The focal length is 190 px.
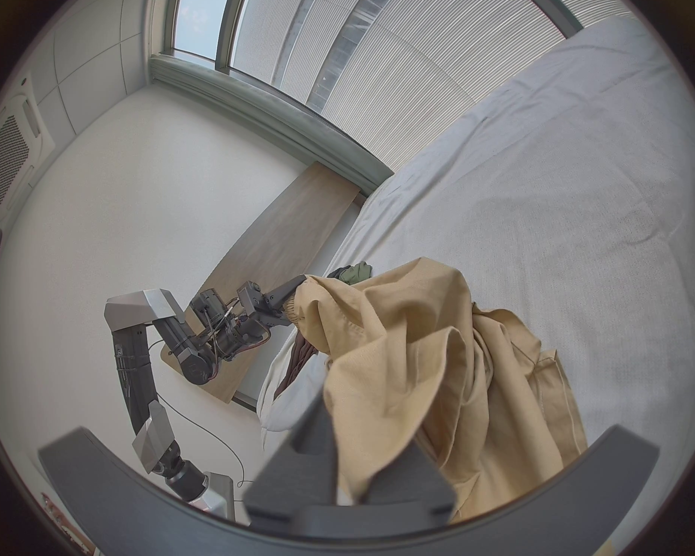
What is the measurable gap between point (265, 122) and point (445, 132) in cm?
113.6

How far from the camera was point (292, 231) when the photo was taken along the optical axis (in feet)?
3.412

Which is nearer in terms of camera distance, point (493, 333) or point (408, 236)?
point (493, 333)

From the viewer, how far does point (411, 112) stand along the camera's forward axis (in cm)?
82.8

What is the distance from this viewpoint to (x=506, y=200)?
0.221m

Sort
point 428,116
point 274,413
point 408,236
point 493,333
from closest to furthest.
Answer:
point 493,333 → point 274,413 → point 408,236 → point 428,116

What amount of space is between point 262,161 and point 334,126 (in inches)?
21.67

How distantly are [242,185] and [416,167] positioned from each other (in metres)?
1.008

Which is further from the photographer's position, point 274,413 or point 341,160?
point 341,160

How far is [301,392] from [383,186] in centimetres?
114.4

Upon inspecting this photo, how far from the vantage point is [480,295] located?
196 millimetres

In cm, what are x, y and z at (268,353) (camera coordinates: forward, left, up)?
(87.2, 38.3, -36.6)

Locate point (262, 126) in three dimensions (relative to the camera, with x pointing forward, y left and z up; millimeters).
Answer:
(1090, 600, 1073)

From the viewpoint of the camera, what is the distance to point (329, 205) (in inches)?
46.56

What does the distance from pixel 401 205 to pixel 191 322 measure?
1.009 metres

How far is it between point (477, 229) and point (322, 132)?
118.0 cm

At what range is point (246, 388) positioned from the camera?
78.7cm

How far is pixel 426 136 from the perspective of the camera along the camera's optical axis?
0.901 meters

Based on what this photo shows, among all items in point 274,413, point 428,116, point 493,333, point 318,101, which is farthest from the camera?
point 318,101

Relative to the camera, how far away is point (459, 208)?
32.1 centimetres

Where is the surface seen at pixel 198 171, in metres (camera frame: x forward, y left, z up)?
(0.929, 0.936, 0.666)

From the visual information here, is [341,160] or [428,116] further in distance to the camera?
[341,160]

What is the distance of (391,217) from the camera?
628 millimetres
